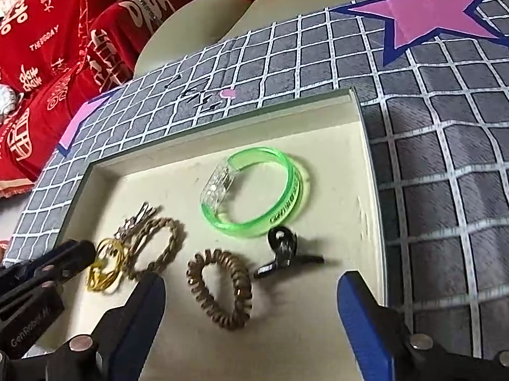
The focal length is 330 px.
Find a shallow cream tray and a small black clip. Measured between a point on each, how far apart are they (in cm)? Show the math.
Shallow cream tray: pixel (292, 356), depth ~ 17.1 cm
Small black clip: pixel (283, 241), depth ~ 19.7 cm
Difference across the image ~ 6.5 cm
Depth difference = 19.7 - 17.1 = 2.6 cm
Straight-line distance = sqrt(difference across the image**2 + depth difference**2) = sqrt(6.5**2 + 2.6**2) = 7.0 cm
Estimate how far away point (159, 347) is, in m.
0.209
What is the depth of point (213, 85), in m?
0.382
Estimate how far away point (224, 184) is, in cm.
26.1
